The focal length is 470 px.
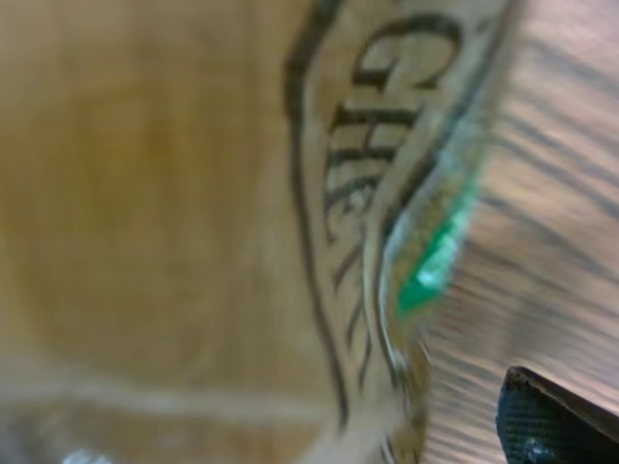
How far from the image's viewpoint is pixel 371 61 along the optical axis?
2.80 inches

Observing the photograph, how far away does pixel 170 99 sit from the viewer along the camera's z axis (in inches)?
2.81

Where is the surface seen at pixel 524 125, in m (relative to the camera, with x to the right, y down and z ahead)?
(0.034, -0.017, 0.079)

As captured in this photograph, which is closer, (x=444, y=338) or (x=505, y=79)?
(x=505, y=79)

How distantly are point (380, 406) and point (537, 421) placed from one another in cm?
3.5

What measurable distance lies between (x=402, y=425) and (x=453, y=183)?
0.06 metres

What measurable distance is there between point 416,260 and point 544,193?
0.03 meters

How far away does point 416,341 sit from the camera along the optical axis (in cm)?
10.2

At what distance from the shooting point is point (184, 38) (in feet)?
0.22

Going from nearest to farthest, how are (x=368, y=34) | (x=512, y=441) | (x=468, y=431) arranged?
1. (x=368, y=34)
2. (x=512, y=441)
3. (x=468, y=431)

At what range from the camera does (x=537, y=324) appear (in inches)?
4.04

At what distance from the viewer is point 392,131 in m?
0.08

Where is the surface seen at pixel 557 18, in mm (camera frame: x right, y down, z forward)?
(36, -31, 70)

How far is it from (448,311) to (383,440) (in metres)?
0.04

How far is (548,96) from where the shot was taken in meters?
0.08

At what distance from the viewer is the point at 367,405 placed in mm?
110

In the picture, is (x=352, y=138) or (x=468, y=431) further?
(x=468, y=431)

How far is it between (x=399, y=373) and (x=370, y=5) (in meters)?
0.07

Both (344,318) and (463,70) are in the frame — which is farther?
(344,318)

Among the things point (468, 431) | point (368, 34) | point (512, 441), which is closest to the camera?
point (368, 34)

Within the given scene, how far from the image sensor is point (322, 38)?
0.07m

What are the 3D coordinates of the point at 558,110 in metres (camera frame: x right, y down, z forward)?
(0.040, -0.019, 0.078)
